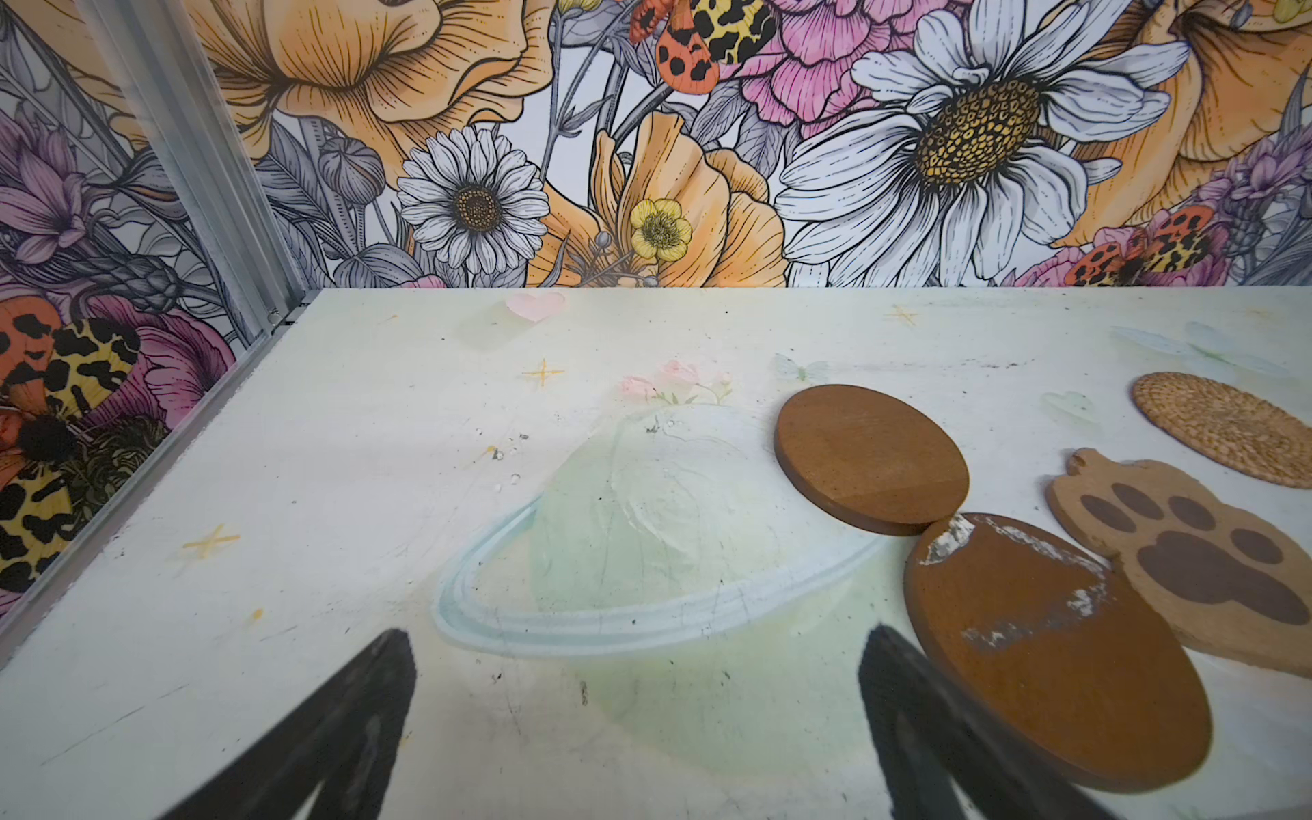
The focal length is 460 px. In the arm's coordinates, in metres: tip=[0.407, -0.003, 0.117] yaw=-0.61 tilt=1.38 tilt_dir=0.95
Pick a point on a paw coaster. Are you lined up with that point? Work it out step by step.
Paw coaster: at (1118, 508)
Where the gripper would land if lowered straight down: (624, 812)
Error right in the picture ≈ 0.275 m
Error up in the picture ≈ 0.120 m
Picture right, in the arm's axes = (cos(yaw), sin(yaw)) = (cos(-0.61), sin(-0.61)) = (0.820, -0.573)
Picture up, in the arm's axes = (-sin(yaw), cos(yaw)) = (0.573, 0.820)
Move = error right × picture right + error up × picture up = 0.275 × (0.820, -0.573) + 0.120 × (0.573, 0.820) = (0.294, -0.059) m
Goal = tip + move = (0.407, -0.003) + (0.294, -0.059) = (0.701, -0.062) m
Distance to move = √(0.294² + (-0.059)²) = 0.300 m
Lined up (within 0.02 m)? 0.300 ≥ 0.02, so no
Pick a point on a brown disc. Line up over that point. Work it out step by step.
Brown disc: at (877, 465)
Where the gripper would land if lowered straight down: (624, 812)
Error right in the picture ≈ 0.145 m
Error up in the picture ≈ 0.143 m
Picture right, in the arm's axes = (cos(yaw), sin(yaw)) = (cos(-0.61), sin(-0.61)) = (0.820, -0.573)
Picture up, in the arm's axes = (-sin(yaw), cos(yaw)) = (0.573, 0.820)
Move = error right × picture right + error up × picture up = 0.145 × (0.820, -0.573) + 0.143 × (0.573, 0.820) = (0.201, 0.034) m
Goal = tip + move = (0.407, -0.003) + (0.201, 0.034) = (0.608, 0.031) m
Distance to move = √(0.201² + 0.034²) = 0.204 m
Lined up already (within 0.02 m)? 0.204 ≥ 0.02, so no
